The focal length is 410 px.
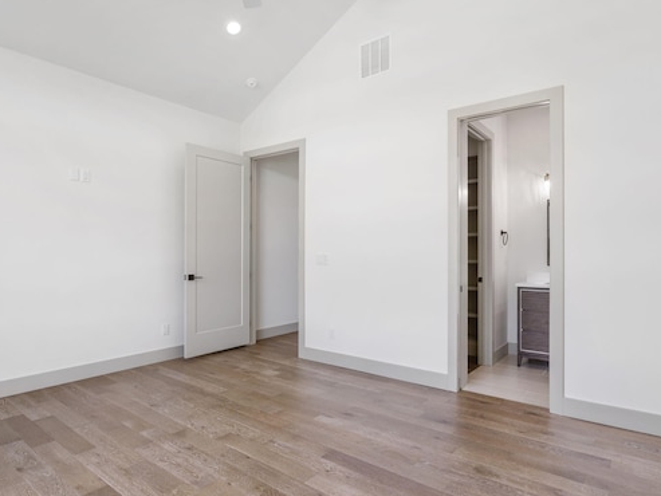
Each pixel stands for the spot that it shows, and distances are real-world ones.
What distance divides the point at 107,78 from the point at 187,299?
238 cm

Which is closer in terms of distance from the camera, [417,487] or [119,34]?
[417,487]

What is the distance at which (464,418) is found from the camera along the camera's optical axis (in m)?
2.86

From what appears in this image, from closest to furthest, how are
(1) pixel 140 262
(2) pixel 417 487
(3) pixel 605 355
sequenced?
(2) pixel 417 487 → (3) pixel 605 355 → (1) pixel 140 262

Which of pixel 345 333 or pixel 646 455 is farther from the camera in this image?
pixel 345 333

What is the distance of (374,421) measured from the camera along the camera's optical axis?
2.84m

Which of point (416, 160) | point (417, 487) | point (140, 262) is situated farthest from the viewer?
point (140, 262)

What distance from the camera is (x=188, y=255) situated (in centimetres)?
457

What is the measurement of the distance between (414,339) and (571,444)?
148cm

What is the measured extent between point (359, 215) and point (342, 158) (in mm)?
638

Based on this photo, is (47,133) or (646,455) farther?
(47,133)

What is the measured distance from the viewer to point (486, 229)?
14.3 ft

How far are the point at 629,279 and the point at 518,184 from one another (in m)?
2.44

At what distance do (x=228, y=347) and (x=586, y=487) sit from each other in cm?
392

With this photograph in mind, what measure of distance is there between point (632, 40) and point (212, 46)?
3.62m

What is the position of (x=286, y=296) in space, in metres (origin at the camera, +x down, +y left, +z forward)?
(0.73, 0.65, 6.04)

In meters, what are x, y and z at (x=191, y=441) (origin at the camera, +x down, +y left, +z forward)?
(1.24, 0.88, 2.60)

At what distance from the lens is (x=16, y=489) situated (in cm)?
211

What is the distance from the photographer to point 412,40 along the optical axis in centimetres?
374

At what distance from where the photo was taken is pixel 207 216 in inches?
188

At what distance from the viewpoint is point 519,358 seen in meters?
4.25

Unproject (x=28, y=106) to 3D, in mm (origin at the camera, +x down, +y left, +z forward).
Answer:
(-1234, 2630, 3682)

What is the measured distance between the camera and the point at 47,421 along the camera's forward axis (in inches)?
116
